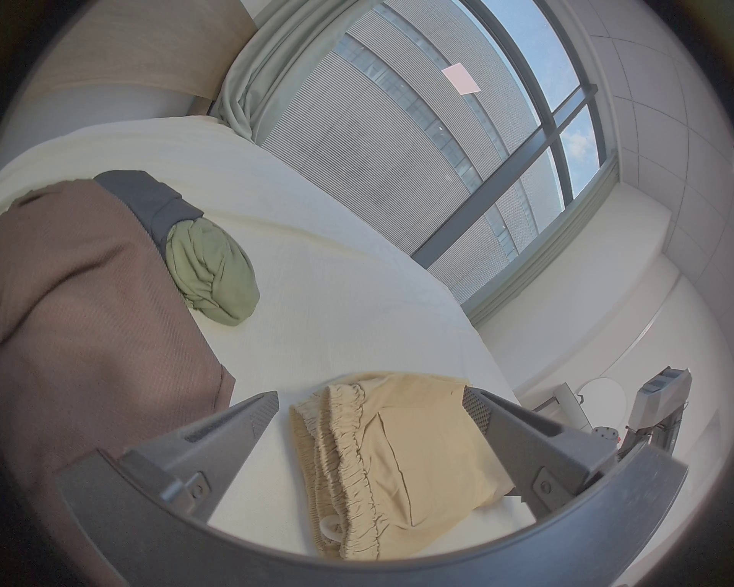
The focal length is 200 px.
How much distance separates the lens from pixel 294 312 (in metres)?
0.255

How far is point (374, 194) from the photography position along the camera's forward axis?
3.776ft

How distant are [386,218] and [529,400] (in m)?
2.410

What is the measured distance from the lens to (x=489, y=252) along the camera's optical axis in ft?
5.057

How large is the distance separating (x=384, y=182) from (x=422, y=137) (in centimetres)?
36.3

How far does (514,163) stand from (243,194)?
1679 mm

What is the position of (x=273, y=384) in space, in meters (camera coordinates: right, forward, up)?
(-0.090, 0.170, -0.087)

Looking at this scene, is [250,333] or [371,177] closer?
[250,333]

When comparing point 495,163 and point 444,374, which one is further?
point 495,163

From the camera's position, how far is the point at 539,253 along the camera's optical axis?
1.454m

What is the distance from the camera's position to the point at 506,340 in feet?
5.642

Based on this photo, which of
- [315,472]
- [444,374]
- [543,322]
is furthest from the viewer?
[543,322]

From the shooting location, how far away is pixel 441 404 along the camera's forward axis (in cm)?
32.0

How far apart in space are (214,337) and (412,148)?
1.314 metres

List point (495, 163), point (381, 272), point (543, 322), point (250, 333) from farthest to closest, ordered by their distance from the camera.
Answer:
point (543, 322) > point (495, 163) > point (381, 272) > point (250, 333)

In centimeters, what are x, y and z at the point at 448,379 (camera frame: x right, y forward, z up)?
(18.6, 41.3, -19.5)

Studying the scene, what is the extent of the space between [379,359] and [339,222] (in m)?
0.519

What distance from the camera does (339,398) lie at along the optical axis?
0.139 metres

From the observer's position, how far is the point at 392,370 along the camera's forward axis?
312mm

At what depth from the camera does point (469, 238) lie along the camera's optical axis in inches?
55.45

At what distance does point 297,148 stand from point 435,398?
1202 millimetres

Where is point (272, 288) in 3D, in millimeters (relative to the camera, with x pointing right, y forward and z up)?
(-129, 254, 8)

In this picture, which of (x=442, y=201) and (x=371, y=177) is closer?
(x=371, y=177)
